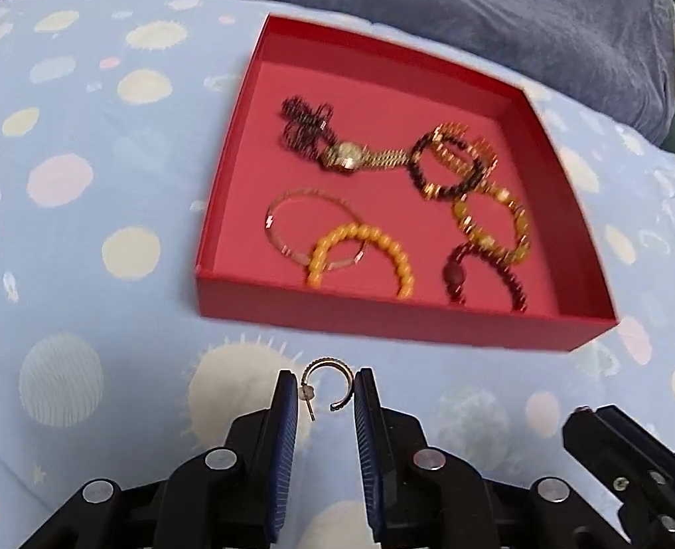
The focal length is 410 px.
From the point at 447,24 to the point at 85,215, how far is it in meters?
0.846

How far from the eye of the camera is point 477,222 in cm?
28.5

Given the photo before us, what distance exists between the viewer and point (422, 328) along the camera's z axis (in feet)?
0.671

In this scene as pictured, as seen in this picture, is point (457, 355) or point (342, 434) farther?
point (457, 355)

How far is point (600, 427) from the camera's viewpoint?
124mm

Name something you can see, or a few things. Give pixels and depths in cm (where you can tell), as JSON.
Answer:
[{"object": "small gold hoop earring", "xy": [323, 365]}, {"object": "gold watch", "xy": [346, 155], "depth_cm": 26.6}, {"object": "yellow bead bracelet", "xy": [393, 243]}, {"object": "red tray", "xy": [389, 312], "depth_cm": 18.6}]

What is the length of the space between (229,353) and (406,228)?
0.138 metres

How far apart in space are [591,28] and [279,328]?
51.46 inches

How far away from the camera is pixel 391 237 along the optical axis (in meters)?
0.256

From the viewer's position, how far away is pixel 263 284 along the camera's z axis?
16.5cm

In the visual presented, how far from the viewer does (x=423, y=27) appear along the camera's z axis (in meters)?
0.759

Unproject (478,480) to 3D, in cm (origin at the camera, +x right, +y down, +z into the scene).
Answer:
(2.8, 4.1, 7.1)

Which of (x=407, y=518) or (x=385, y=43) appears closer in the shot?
(x=407, y=518)

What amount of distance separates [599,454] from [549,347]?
5.10 inches

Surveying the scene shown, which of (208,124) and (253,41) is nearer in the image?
(208,124)

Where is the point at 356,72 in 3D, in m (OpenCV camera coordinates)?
(0.017, -0.176, 0.326)

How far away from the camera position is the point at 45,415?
0.150m

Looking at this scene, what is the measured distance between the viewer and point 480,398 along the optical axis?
21.7 centimetres
